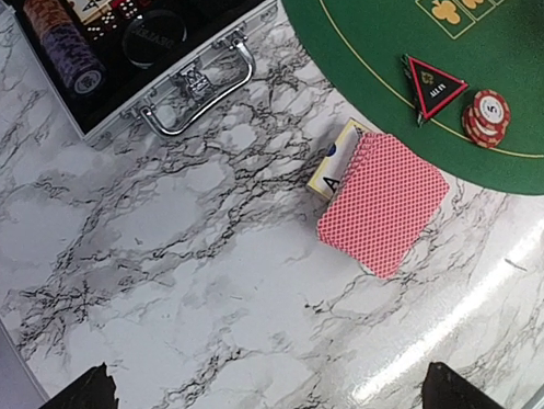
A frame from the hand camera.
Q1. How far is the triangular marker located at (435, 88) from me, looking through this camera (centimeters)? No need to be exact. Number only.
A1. 29

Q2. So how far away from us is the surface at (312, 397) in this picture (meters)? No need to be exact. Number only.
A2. 0.27

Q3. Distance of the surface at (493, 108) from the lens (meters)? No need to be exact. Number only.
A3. 0.29

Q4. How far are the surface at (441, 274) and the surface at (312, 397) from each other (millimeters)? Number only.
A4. 146

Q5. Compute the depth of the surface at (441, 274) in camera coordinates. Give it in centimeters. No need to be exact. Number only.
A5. 28

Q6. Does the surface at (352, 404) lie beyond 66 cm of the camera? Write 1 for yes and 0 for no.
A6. 0

